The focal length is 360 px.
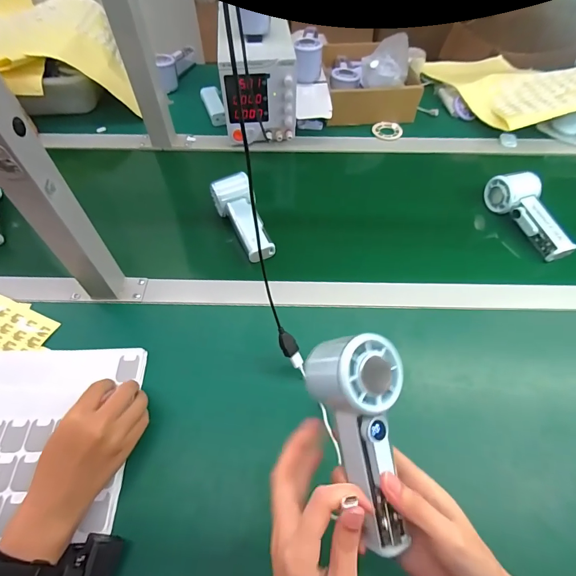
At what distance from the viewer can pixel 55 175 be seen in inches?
14.18

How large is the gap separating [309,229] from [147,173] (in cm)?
59.0

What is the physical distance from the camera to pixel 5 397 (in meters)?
0.417

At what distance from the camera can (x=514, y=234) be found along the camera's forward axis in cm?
58.9

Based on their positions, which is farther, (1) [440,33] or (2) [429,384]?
(1) [440,33]

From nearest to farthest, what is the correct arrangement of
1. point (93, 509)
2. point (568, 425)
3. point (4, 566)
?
point (4, 566), point (93, 509), point (568, 425)

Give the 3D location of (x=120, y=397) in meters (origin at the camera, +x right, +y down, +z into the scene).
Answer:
(-0.172, 0.112, 0.375)

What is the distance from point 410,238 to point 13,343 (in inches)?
31.48

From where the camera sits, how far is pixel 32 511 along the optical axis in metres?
0.315

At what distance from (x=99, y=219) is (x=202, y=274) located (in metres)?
0.528

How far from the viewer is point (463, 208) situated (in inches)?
31.67

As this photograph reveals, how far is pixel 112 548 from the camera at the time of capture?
1.079 feet

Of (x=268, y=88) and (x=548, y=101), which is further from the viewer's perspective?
(x=548, y=101)

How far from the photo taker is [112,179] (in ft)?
3.745

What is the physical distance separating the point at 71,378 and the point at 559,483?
1.800 feet

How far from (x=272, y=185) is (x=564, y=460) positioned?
0.648 meters

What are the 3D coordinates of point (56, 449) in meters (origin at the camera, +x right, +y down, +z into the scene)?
(-0.213, 0.148, 0.334)

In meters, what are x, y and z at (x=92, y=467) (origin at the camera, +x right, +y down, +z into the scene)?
(-0.180, 0.165, 0.335)

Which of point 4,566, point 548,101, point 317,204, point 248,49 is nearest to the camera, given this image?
point 4,566

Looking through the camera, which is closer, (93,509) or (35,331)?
(93,509)

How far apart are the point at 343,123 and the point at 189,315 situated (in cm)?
49.9

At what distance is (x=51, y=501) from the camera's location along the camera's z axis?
316 mm

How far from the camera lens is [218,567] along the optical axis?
34.9 cm
